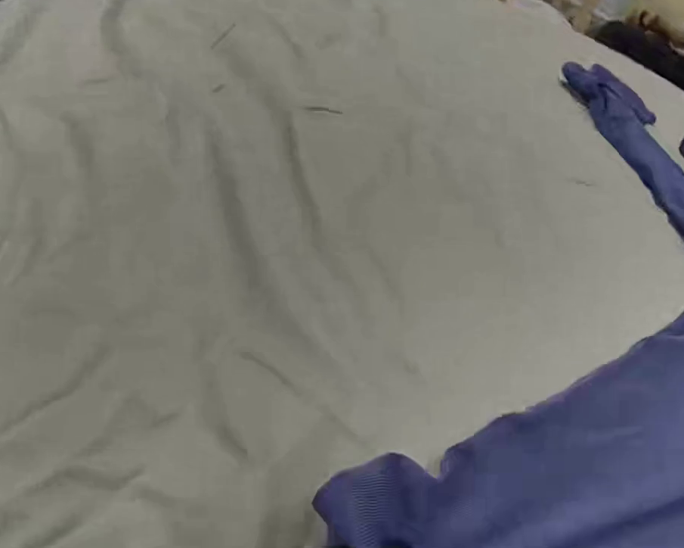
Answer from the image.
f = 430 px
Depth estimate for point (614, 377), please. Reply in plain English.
Estimated at 16.3 centimetres.
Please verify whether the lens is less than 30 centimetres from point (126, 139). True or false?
true
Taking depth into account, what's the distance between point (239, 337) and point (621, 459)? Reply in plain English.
15.8 centimetres
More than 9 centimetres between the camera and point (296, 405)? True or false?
true
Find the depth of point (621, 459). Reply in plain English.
Maybe 13.9 centimetres.
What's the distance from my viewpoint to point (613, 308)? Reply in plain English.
Its depth is about 18.7 centimetres.
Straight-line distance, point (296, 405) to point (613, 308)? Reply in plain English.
About 16.2 centimetres, straight-line.
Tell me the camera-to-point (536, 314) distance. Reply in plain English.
I'd say 17.4 centimetres.
